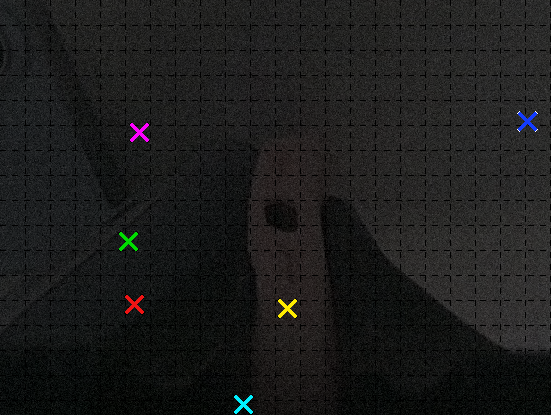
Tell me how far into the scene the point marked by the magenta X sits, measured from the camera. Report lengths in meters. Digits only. 0.164
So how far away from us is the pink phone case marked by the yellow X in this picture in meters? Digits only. 0.095
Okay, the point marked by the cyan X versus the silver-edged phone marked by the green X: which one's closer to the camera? point marked by the cyan X
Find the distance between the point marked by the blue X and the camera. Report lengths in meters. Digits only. 0.142
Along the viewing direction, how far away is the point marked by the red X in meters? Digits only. 0.120
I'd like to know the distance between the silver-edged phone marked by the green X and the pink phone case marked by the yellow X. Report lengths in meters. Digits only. 0.041
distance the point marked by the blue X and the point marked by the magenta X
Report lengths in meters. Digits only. 0.084
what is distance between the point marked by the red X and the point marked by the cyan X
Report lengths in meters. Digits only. 0.043
